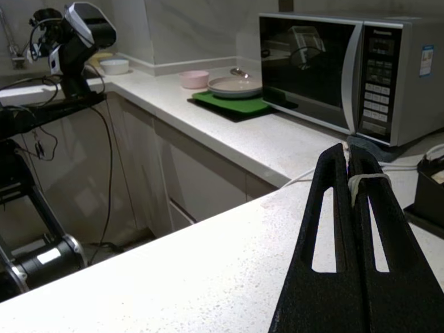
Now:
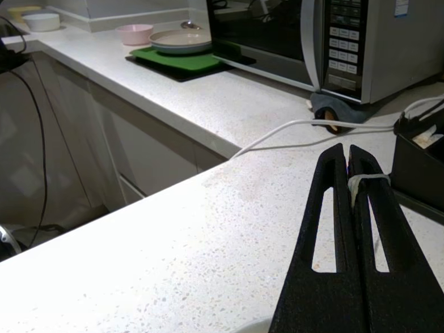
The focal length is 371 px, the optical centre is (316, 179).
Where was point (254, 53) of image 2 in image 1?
[297, 99]
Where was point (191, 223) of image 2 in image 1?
[256, 234]
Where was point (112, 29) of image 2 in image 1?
[172, 74]
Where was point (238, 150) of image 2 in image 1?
[288, 180]
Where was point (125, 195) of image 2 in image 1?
[172, 219]
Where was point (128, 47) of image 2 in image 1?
[187, 90]
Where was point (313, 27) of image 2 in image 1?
[352, 82]
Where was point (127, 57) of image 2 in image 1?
[188, 99]
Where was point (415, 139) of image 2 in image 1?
[433, 176]
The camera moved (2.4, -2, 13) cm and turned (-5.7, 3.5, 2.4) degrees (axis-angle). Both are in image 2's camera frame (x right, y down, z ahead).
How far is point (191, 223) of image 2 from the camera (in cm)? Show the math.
Match in image 1: (256, 234)
Lens distortion: small
With the camera's turn undone = (256, 234) rotated by (5.7, -3.5, -2.4) degrees = (235, 200)
Parallax in x = 235 - 191 = 44 px
Pixels from centre = 235 - 316 = -81 px
Depth = (focal length × move right - pixels from centre × move ahead) / parallax = (371 × 2.4 - (-81) × 13) / 44 = (890.4 - (-1053)) / 44 = 1943.4 / 44 = 44.2 cm
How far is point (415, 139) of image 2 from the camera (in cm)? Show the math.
Match in image 1: (433, 176)
Lens distortion: small
With the camera's turn undone = (433, 176) rotated by (5.7, -3.5, -2.4) degrees = (408, 135)
Parallax in x = 408 - 415 = -7 px, too small to triangulate
Depth ≈ 46.4 cm
